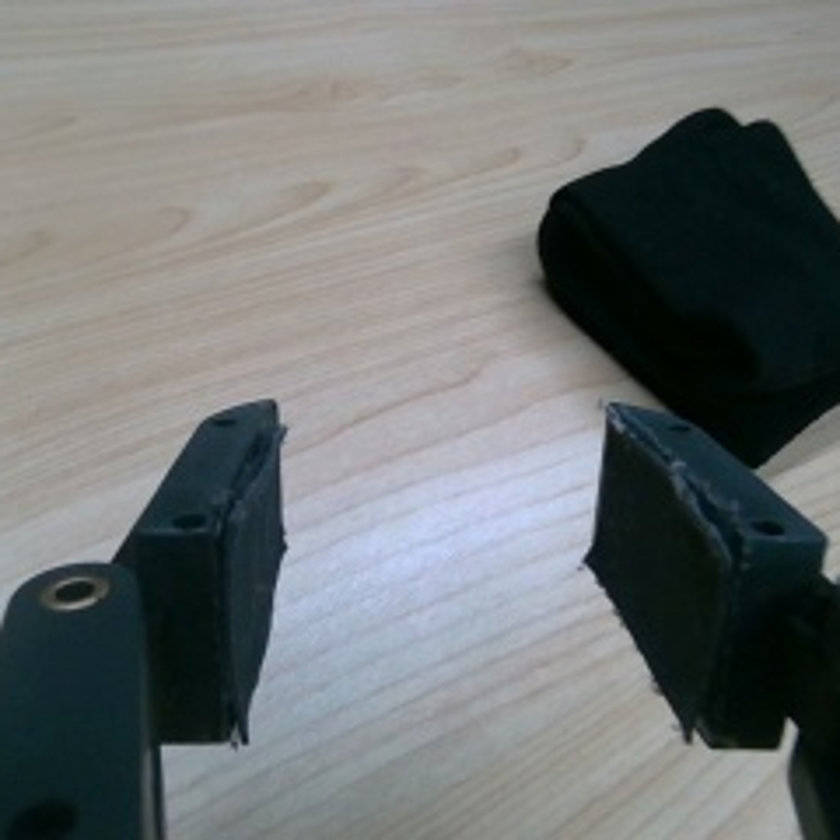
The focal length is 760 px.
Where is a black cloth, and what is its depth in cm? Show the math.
Location: (715, 278)
Endpoints: (625, 166), (828, 407)
Size in pixels = √((828 − 625)² + (407 − 166)²) = 315 px
True size ≈ 8.9 cm
Distance from the camera = focal length × true size ÷ size in pixels = 760 × 8.9 ÷ 315 = 21.5 cm
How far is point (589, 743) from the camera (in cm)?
14.8
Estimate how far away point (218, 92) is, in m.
0.29
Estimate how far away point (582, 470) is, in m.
0.19
